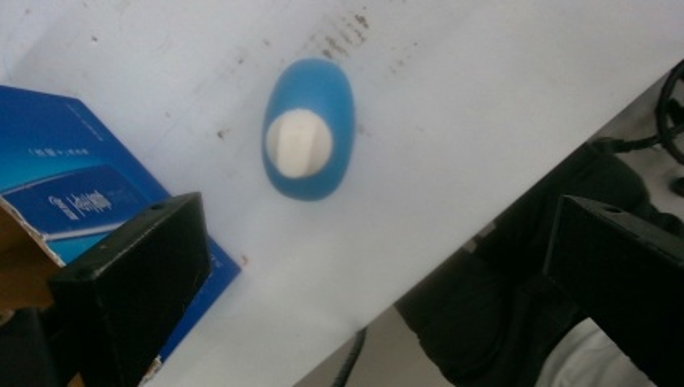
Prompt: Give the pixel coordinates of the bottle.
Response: (308,129)

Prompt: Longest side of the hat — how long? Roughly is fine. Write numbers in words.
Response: Hat not found

